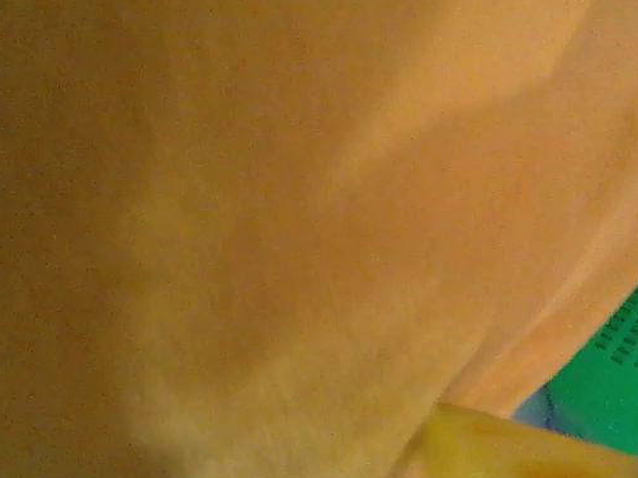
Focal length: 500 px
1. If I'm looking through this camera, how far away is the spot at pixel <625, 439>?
Approximately 0.302 meters.
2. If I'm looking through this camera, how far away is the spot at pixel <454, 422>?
Approximately 0.081 meters.
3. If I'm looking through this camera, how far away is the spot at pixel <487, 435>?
Approximately 0.076 meters.
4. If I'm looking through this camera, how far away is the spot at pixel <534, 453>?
Approximately 0.072 meters.
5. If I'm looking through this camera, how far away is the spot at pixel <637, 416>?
Approximately 0.299 meters.
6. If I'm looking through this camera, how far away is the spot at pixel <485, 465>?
Approximately 0.068 meters.
